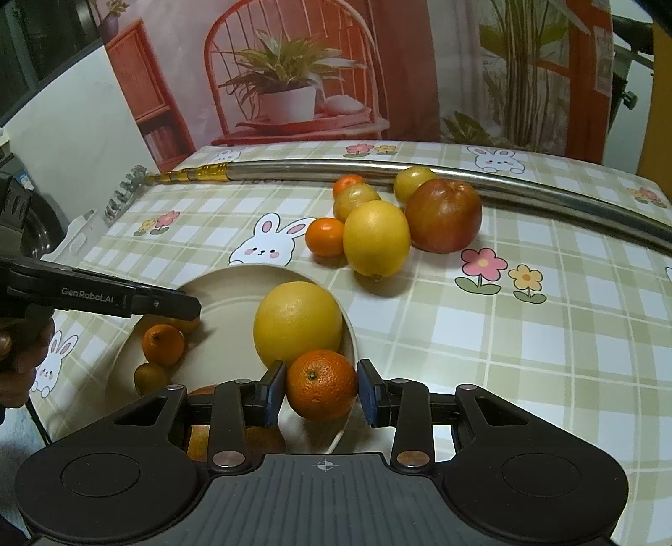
Relative to the camera, the long steel rod located at 378,172 sits at a depth of 0.347 m.
The big yellow citrus located at 297,323 lies at roughly 0.183 m from the camera.
The depth of the greenish fruit located at 150,378 is 0.204 m.
The orange located at 321,384 lies at roughly 0.124 m from the camera.
The distance between the camera and the red-brown fruit located at 444,213 comes out to 0.237 m.
The photo places the lemon located at 376,240 at a depth of 0.238 m.
The nearer to the camera, of the surface at 187,237 and the surface at 584,345, is the surface at 584,345.
